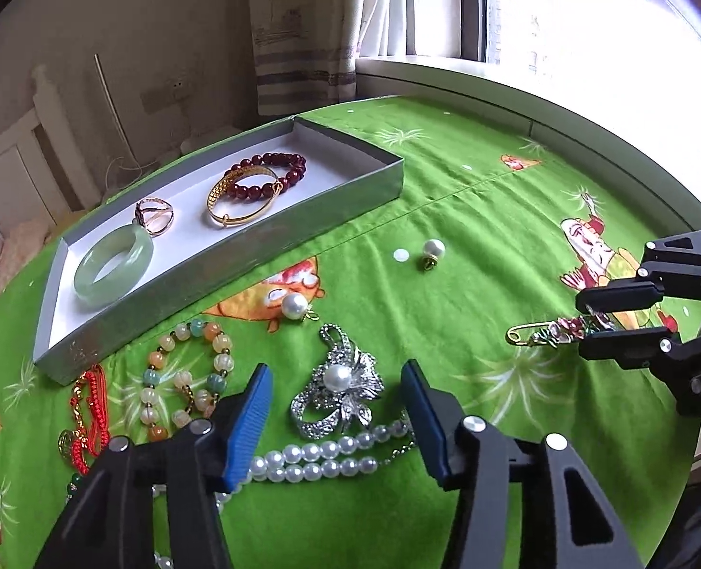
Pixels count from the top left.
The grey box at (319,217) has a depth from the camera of 0.179 m.
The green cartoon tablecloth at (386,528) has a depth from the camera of 0.082 m.
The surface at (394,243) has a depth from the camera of 0.182 m.
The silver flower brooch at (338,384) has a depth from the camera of 0.118 m.
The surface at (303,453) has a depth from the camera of 0.100 m.
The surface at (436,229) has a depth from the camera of 0.189 m.
